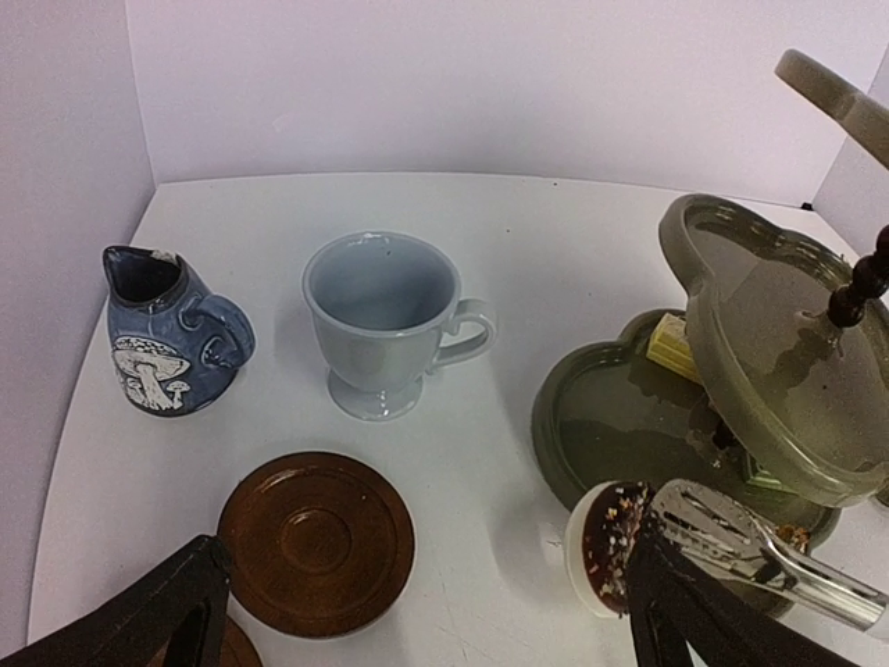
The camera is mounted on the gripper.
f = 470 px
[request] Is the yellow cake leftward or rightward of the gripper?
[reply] right
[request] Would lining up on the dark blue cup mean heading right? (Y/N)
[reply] N
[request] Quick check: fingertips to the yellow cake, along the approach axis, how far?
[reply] 24.2cm
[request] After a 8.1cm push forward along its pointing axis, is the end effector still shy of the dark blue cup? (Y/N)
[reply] Y
